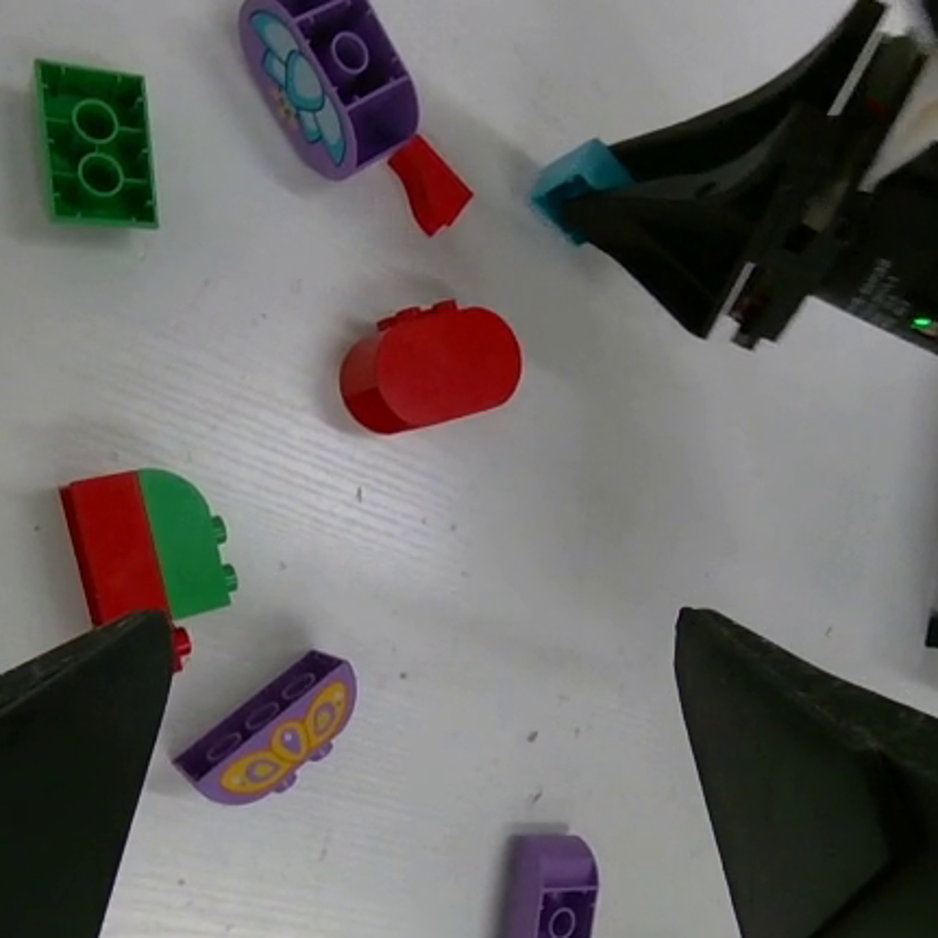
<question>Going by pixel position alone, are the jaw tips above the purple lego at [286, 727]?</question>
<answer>Yes.</answer>
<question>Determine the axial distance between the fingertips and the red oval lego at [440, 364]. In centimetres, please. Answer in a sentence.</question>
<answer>Depth-wise, along the approach, the red oval lego at [440, 364] lies in front of the fingers by 16.0 centimetres.</answer>
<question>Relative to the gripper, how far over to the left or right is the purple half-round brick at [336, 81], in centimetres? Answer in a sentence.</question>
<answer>The lateral move that lines the hand up with the purple half-round brick at [336, 81] is 3.2 centimetres to the left.</answer>
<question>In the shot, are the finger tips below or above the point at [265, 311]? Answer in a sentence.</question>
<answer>The finger tips appear below the point at [265, 311] in the shot.</answer>
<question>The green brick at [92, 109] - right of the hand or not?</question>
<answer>no</answer>
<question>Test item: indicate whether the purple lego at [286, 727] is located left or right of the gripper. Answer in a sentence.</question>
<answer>For alignment with the purple lego at [286, 727], the direction of travel is left.</answer>
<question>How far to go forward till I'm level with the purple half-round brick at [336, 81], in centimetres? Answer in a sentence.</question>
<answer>In the pointing direction, the distance still to close between the jaws and the purple half-round brick at [336, 81] is 21.6 centimetres.</answer>
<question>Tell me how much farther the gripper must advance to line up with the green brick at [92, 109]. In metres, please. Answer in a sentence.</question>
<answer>In the gripper's forward direction, the gap from the tips to the green brick at [92, 109] measures 0.182 metres.</answer>
